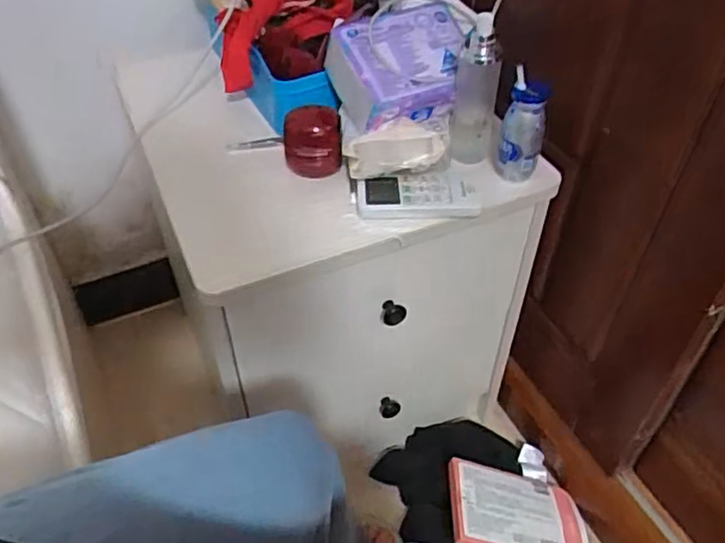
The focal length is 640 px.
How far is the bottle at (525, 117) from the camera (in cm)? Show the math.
Opposite edges: (535, 80), (509, 181)
Actual size across the line of sight ≈ 10.5 cm
Size in pixels = √((535 − 509)² + (181 − 80)²) = 104 px
Distance from the camera = focal length × actual size ÷ size in pixels = 640 × 10.5 ÷ 104 = 64.6 cm
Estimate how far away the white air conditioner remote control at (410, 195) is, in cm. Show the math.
Opposite edges: (354, 196), (479, 194)
Actual size across the line of sight ≈ 12.5 cm
Size in pixels = √((479 − 354)² + (196 − 194)²) = 125 px
Distance from the camera = focal length × actual size ÷ size in pixels = 640 × 12.5 ÷ 125 = 64.0 cm
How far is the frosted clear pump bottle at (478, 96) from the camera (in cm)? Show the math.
Opposite edges: (483, 36), (464, 163)
Actual size across the line of sight ≈ 13.2 cm
Size in pixels = √((483 − 464)² + (163 − 36)²) = 128 px
Distance from the camera = focal length × actual size ÷ size in pixels = 640 × 13.2 ÷ 128 = 66.0 cm
